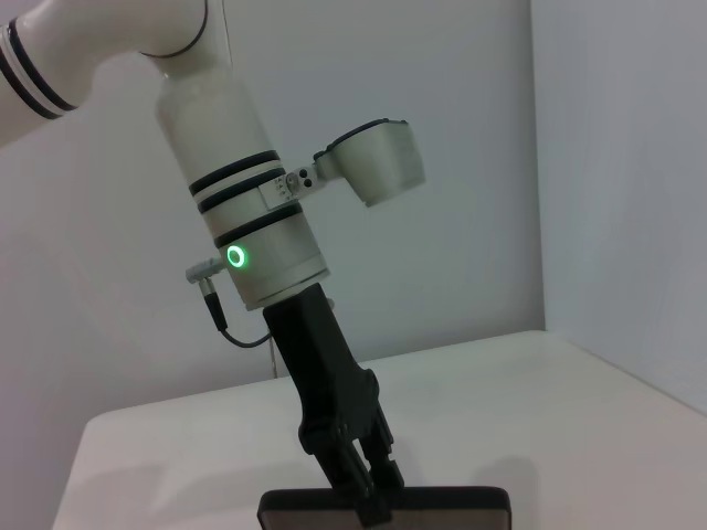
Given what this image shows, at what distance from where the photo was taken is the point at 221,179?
382 mm

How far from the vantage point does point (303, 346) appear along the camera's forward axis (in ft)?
1.259

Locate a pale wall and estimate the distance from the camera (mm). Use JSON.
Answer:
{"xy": [464, 220], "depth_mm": 848}

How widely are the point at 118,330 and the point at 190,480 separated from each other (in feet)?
0.833

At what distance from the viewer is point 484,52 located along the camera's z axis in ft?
2.624

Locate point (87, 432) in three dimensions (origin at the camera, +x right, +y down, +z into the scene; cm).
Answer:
(-28.9, 17.5, 71.5)

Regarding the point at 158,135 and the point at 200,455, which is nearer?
the point at 200,455

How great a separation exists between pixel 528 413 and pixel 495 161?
32.3 cm

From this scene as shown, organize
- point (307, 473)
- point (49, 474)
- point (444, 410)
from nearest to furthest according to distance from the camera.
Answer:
1. point (307, 473)
2. point (444, 410)
3. point (49, 474)

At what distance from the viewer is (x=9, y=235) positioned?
737 millimetres

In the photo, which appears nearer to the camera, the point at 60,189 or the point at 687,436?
the point at 687,436

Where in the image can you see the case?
[451,515]

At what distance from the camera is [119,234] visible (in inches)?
29.95

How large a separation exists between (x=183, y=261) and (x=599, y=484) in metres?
0.499

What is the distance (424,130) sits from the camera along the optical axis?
0.809 meters

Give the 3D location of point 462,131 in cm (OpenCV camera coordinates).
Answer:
(12.4, -16.5, 81.8)

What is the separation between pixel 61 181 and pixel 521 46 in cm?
55.1

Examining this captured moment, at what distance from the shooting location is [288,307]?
382 millimetres

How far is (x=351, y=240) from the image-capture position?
0.822 m
